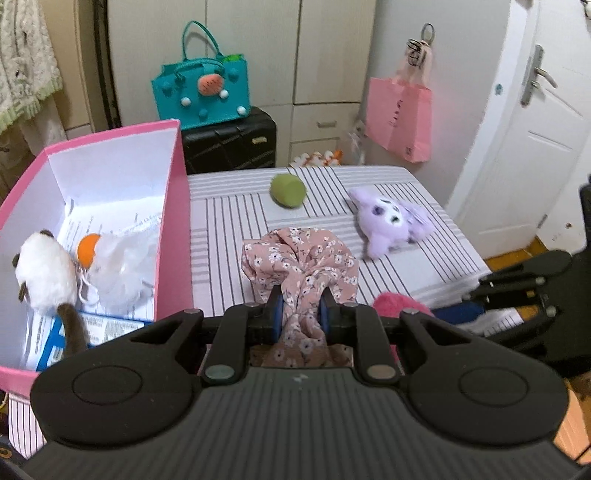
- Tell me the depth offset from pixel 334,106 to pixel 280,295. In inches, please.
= -41.5
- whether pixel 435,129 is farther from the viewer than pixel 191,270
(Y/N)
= Y.
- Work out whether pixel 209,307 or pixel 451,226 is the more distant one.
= pixel 451,226
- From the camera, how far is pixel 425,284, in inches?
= 11.3
